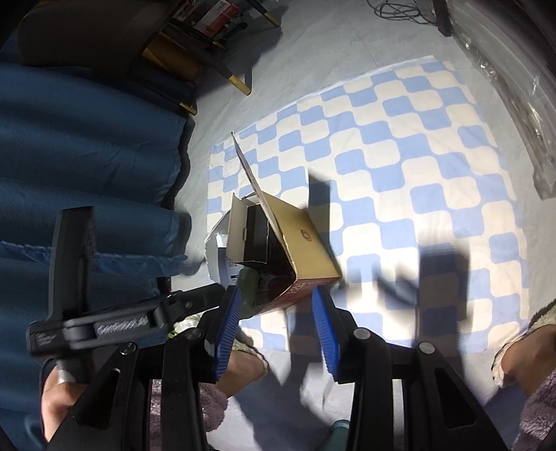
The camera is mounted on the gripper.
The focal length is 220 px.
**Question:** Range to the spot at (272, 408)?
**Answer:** 45.2 cm.

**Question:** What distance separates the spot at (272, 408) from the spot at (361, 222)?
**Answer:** 52.4 cm.

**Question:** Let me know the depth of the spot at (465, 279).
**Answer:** 26.5 cm.

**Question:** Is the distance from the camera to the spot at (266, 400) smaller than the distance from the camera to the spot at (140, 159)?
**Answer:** Yes.

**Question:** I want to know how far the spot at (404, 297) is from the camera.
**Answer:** 33.4 cm.

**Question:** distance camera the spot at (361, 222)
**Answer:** 40.7 cm.

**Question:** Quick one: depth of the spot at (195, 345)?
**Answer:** 7.2 cm.

